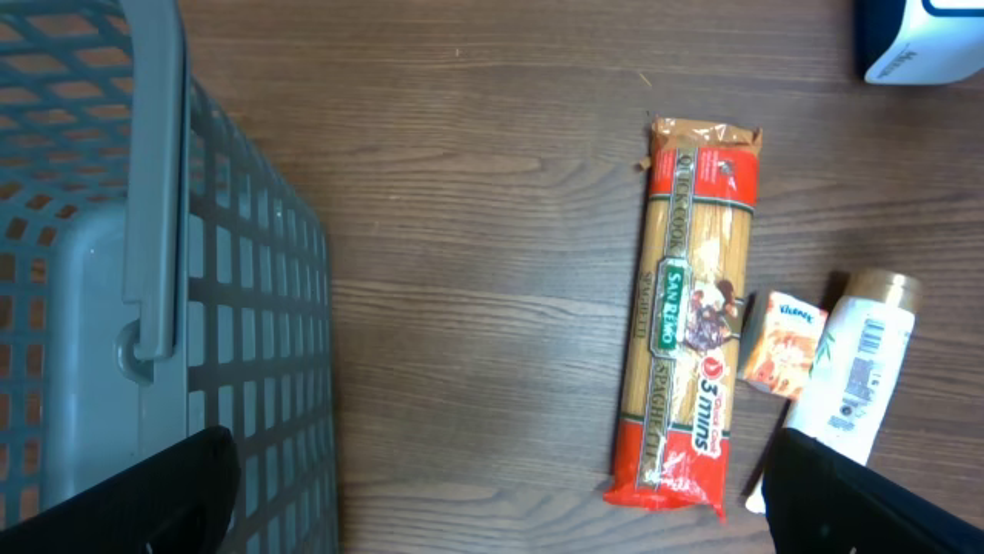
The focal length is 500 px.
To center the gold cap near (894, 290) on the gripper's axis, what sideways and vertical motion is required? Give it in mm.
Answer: The in-plane displacement from the gripper axis to the gold cap near (894, 290) amounts to 299 mm right and 98 mm down.
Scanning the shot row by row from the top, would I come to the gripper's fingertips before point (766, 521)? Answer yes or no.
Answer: Yes.
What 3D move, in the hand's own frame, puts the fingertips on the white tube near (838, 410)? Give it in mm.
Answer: It's 262 mm right, 183 mm down and 224 mm forward in the gripper's frame.
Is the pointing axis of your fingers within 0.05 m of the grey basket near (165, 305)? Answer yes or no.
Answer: No
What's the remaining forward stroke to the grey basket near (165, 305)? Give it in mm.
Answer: It's 66 mm.
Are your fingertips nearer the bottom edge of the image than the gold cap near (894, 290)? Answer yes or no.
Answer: Yes.
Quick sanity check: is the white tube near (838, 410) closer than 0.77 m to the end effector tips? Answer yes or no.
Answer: Yes
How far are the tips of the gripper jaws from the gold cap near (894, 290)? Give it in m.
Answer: Looks like 0.407 m.
